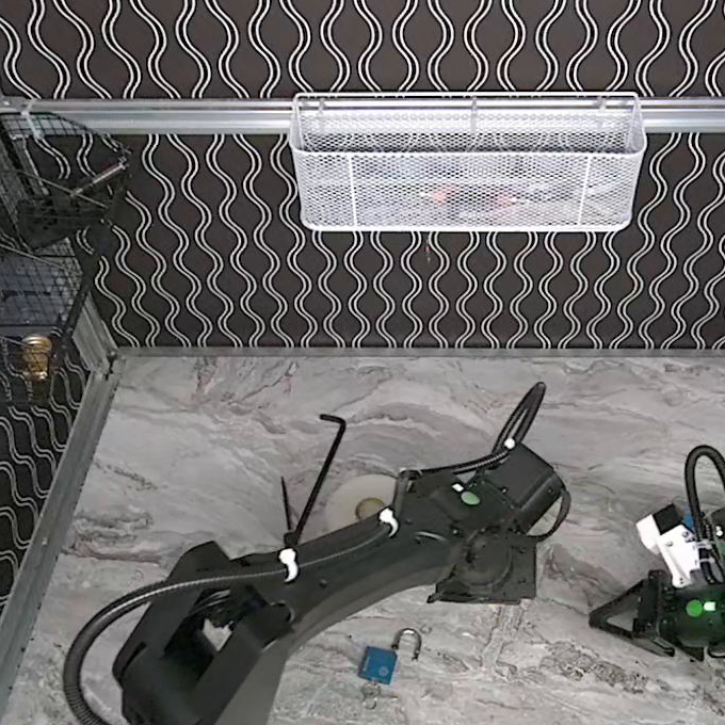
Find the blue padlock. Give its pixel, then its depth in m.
(376, 663), 0.909 m
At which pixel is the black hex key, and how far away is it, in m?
(329, 456), 1.098 m
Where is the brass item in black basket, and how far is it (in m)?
(33, 345), 0.824 m
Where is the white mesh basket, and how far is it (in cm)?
(535, 172), 95.8 cm
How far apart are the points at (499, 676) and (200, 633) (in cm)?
45.3
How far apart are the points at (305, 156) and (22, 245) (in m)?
0.350
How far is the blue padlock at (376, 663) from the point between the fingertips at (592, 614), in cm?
25.5
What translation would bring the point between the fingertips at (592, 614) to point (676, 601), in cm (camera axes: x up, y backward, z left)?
3.1, 8.7, -6.2
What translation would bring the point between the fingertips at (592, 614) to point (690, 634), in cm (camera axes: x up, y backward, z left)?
0.3, 9.7, -7.2
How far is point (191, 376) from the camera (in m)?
1.198
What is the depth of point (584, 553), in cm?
100.8
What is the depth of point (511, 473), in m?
0.712
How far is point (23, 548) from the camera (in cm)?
105.4
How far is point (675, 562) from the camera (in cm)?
77.8
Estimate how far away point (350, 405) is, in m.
1.157
